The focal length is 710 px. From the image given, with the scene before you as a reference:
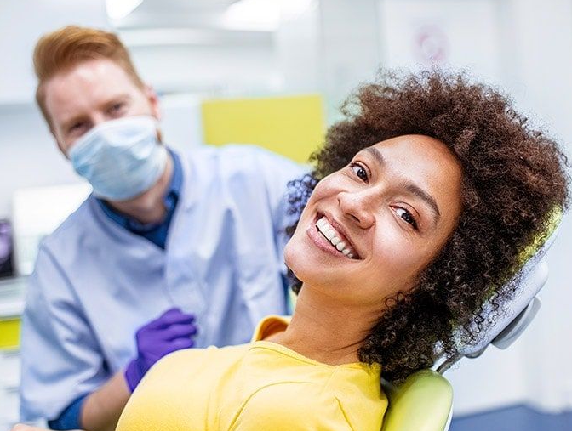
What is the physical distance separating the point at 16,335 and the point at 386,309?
1.64 m

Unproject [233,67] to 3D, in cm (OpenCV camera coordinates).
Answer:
(-23, -66, 318)

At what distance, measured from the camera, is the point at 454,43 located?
3.52 metres

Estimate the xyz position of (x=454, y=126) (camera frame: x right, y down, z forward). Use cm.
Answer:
(26, -14, 110)

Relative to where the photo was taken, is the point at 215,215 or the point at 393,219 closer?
the point at 393,219

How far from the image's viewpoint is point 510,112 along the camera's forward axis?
1.12m

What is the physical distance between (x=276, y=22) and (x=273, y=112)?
68cm

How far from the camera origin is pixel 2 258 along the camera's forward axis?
9.03 feet

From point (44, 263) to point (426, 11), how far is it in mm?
2545

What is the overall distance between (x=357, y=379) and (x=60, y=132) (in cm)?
91

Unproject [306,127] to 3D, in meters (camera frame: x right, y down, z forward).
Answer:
(0.08, -0.36, 2.89)

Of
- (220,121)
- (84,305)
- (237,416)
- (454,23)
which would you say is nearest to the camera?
(237,416)

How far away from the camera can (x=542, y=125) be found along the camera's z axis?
1197 mm

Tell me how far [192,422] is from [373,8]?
8.26ft

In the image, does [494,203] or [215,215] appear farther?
[215,215]

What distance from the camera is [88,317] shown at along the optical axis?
148 centimetres

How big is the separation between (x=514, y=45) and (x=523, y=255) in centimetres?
267

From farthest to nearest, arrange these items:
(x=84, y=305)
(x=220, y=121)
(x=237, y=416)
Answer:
1. (x=220, y=121)
2. (x=84, y=305)
3. (x=237, y=416)

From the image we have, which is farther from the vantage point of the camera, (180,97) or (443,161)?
(180,97)

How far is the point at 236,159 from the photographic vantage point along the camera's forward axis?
5.46 ft

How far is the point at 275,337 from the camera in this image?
3.88 feet

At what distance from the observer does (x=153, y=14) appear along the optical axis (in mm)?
3045

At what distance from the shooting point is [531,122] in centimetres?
116
